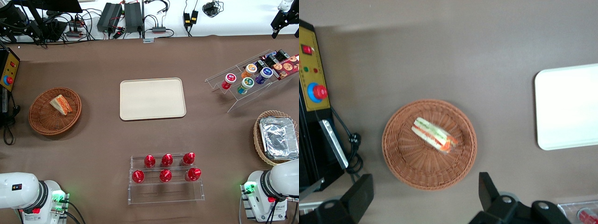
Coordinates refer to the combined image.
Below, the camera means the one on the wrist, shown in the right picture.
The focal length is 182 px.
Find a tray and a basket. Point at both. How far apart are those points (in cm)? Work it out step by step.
Tray: at (568, 107), depth ≈ 59.9 cm
Basket: at (406, 163), depth ≈ 60.9 cm
Difference in the image plane ≈ 57.0 cm
Depth difference = 60.9 - 59.9 = 1.0 cm
Distance = √(difference in the image plane² + depth difference²) = √(57.0² + 1.0²) = 57.0 cm
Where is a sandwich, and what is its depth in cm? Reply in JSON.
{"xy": [435, 134], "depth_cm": 50.2}
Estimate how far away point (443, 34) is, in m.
0.570
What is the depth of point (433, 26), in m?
0.567
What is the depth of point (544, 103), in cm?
59.7
